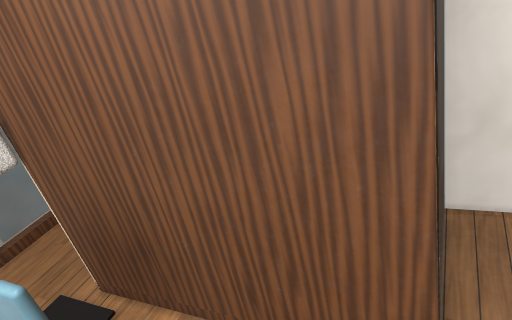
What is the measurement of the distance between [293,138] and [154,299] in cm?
143.0

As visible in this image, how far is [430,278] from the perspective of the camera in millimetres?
1142

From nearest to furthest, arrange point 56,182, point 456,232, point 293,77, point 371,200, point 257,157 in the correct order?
1. point 293,77
2. point 371,200
3. point 257,157
4. point 56,182
5. point 456,232

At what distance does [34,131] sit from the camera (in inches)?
65.08

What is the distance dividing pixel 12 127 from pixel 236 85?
126.6cm

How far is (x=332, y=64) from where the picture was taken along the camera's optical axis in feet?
3.020

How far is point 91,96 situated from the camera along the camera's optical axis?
136.7 cm

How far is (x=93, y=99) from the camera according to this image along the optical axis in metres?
1.371

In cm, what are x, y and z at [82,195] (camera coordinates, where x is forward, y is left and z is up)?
(176.8, 84.3, -17.2)

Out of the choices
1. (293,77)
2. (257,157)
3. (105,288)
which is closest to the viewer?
(293,77)

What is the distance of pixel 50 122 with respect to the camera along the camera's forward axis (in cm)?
156.4

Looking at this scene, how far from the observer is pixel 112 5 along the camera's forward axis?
1.111 meters

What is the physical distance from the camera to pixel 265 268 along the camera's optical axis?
4.804 ft

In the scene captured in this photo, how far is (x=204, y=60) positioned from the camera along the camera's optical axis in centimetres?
107.4

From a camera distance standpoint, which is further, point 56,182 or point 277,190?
point 56,182

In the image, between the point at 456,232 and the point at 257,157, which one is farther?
the point at 456,232

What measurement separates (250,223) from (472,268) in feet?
3.933

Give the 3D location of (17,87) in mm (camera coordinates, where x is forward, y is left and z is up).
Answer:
(1533, 1005, 305)

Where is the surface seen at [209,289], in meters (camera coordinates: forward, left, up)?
(1.726, 0.221, -0.614)

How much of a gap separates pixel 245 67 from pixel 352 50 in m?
0.302

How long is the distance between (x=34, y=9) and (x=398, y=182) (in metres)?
1.323

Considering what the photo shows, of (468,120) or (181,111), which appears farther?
(468,120)

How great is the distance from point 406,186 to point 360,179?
125 mm
